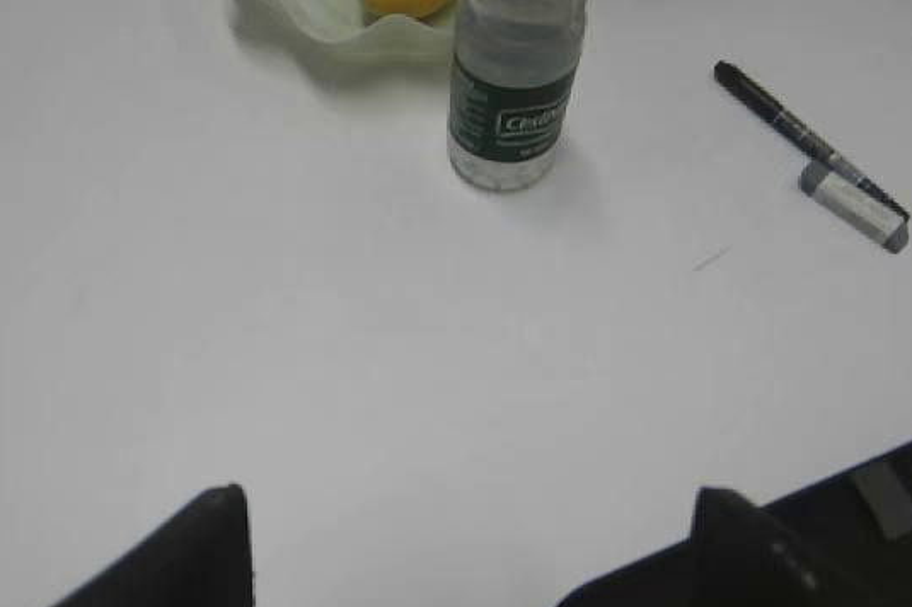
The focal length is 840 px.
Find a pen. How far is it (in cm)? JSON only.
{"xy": [732, 79], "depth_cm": 49.2}
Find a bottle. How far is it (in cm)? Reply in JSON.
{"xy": [520, 28], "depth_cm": 36.0}
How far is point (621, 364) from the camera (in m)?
0.403
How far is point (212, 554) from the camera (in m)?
0.104
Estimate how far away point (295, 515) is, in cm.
35.5
